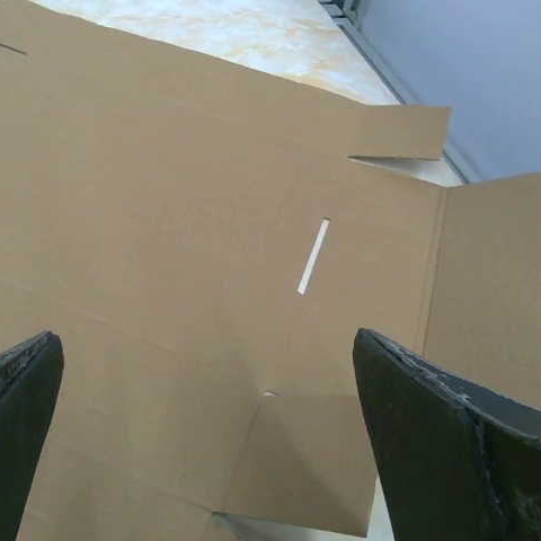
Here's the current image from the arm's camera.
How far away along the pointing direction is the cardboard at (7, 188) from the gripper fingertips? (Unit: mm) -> 144
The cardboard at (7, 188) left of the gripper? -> yes
